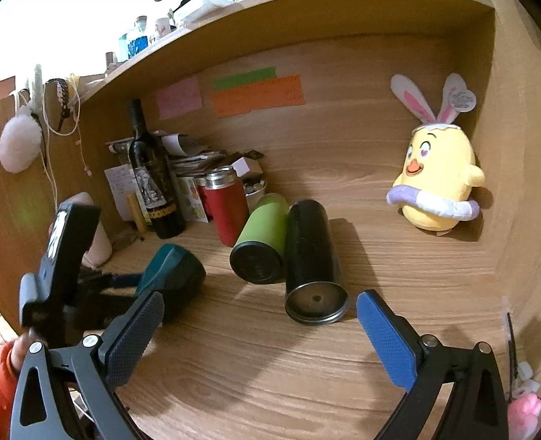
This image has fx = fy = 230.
**Depth to the spot at (208, 365), please. Use inches. Digits only.**
7.4

**Tell me which of the spot at (95, 131) and the spot at (425, 274) sits nearer to the lens.**
spot at (425, 274)

**From the camera, how far is the spot at (229, 168), in inches? Digits only.**
13.7

**Find the distance between the spot at (249, 166) and the camera. Use inches. Digits only.**
18.0

**What's the distance from my viewpoint to the spot at (259, 64), in inches? Digits only.**
15.8

